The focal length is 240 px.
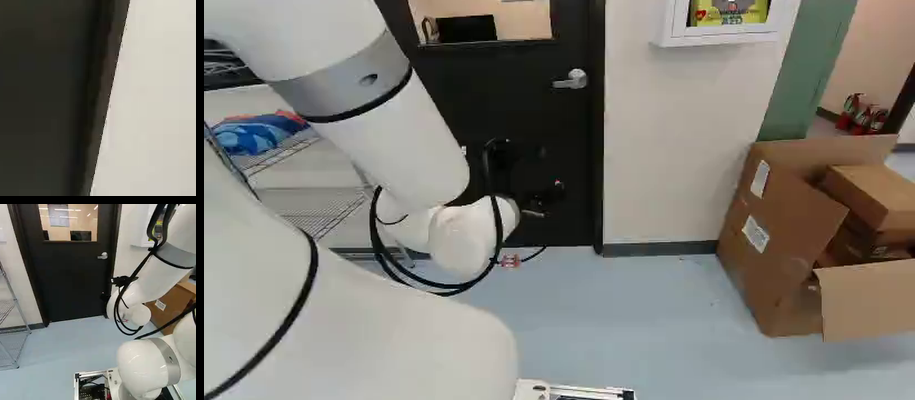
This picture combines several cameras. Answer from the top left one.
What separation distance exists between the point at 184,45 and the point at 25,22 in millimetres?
430

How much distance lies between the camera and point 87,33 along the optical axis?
2.389 feet

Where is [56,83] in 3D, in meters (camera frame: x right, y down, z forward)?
(-0.129, -0.044, 0.762)

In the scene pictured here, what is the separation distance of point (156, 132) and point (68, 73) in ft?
1.18

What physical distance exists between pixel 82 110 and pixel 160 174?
0.41 meters

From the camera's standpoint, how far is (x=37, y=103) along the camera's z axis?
0.77 m

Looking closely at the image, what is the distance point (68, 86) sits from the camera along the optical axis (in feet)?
2.55

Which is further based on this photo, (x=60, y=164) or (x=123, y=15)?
(x=60, y=164)

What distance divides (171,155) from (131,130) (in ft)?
0.66

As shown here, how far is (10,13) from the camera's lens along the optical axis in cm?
64.9

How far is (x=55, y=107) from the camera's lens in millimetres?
797

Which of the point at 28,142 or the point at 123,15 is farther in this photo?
the point at 28,142

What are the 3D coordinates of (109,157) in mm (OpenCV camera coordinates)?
(43, 212, 871)

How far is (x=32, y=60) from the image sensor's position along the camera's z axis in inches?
28.11

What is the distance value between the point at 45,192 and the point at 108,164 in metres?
0.30

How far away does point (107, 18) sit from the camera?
2.180 feet

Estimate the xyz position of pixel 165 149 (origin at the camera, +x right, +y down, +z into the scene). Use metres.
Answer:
(0.237, 0.187, 0.908)

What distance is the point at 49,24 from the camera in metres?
0.69

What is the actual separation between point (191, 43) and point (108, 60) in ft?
0.78

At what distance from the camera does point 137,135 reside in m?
0.86
